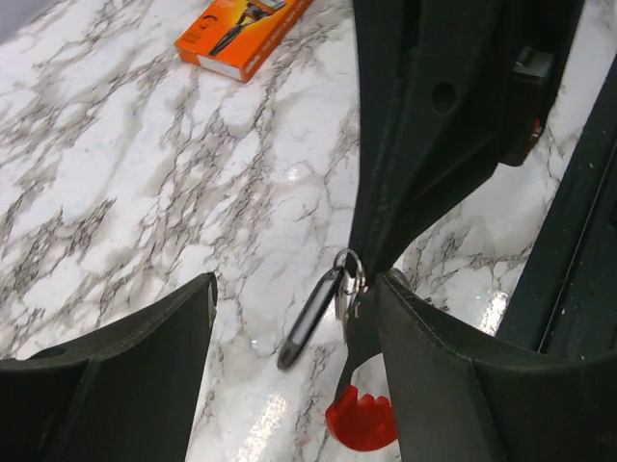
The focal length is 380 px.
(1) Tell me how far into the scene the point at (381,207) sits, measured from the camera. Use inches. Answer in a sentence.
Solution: In camera coordinates, the point at (381,207) has a depth of 5.7 in.
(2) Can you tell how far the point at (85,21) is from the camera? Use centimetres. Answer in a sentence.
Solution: The point at (85,21) has a depth from the camera of 52.2 cm.
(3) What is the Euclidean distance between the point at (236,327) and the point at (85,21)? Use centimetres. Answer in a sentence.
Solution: The actual distance between the point at (236,327) and the point at (85,21) is close to 49.6 cm.
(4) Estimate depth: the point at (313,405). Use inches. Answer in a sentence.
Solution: Seen from the camera, the point at (313,405) lies at a depth of 11.5 in.
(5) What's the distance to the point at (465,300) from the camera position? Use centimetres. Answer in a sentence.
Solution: From the viewpoint of this photo, the point at (465,300) is 31.7 cm away.
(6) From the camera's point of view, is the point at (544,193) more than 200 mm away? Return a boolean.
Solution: true
